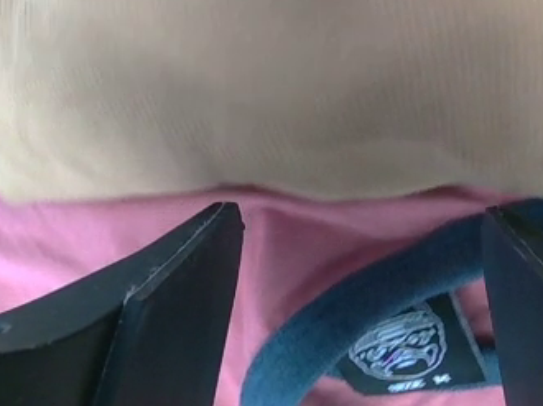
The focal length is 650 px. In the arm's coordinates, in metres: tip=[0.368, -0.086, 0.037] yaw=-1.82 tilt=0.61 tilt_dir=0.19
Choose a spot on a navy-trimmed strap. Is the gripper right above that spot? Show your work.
Navy-trimmed strap: pixel (441, 262)
Spot straight below the gripper: (369, 206)
Offset right in the image ≈ 0.018 m
Offset up in the image ≈ -0.013 m
Image right, in the arm's axes = (cos(yaw), sin(yaw)) = (cos(-1.82), sin(-1.82)) = (-0.247, -0.969)
Image up, in the arm's axes = (-sin(yaw), cos(yaw)) = (0.969, -0.247)
Move = offset right × image right + offset up × image up = 0.018 × (-0.247, -0.969) + (-0.013) × (0.969, -0.247) = (-0.017, -0.014) m
Target = tip + move = (0.368, -0.086) + (-0.017, -0.014) = (0.351, -0.100) m
Length of the move = √((-0.017)² + (-0.014)²) = 0.022 m
Lined up (within 0.02 m)? 0.022 ≥ 0.02, so no
